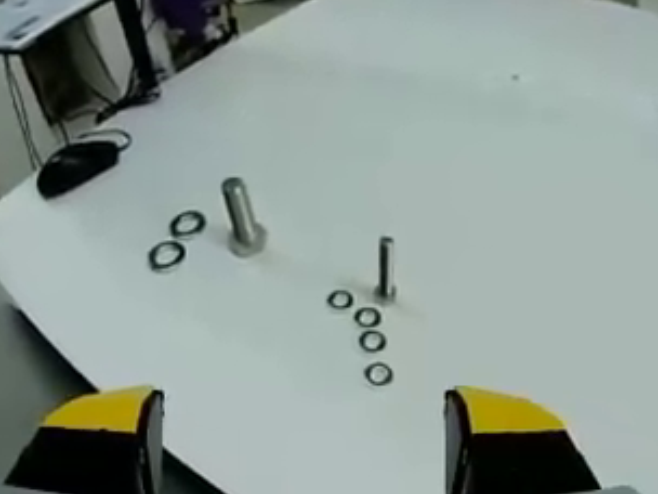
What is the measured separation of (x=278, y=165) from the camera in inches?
18.29

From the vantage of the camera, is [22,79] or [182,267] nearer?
[182,267]

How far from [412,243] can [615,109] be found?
37.2 centimetres

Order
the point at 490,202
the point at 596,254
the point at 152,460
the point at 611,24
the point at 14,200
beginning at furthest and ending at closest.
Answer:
the point at 611,24
the point at 14,200
the point at 490,202
the point at 596,254
the point at 152,460

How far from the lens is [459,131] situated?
18.87 inches

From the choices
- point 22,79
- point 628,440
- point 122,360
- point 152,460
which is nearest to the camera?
point 152,460

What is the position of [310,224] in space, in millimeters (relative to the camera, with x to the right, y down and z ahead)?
(-16, -20, 399)

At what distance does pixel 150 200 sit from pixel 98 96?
2.088 metres

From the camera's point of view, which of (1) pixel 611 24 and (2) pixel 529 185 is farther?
(1) pixel 611 24

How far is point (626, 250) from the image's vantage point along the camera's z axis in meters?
0.339

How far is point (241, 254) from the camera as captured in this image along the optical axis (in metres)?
0.378

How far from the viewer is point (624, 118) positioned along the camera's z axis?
47.7 cm

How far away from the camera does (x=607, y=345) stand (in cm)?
28.3

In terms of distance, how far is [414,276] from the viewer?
0.348m

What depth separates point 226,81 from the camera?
62.2 cm

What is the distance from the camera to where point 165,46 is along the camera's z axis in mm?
2159

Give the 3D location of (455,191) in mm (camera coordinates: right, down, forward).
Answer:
(118, -49, 411)

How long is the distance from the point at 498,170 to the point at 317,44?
412mm

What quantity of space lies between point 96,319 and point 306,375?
0.595 ft

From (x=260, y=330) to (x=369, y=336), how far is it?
0.077 m

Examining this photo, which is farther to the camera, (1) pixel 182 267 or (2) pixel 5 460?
(1) pixel 182 267

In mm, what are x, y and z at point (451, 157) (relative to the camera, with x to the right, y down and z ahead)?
(125, -89, 448)

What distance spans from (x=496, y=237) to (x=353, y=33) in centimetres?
50.6
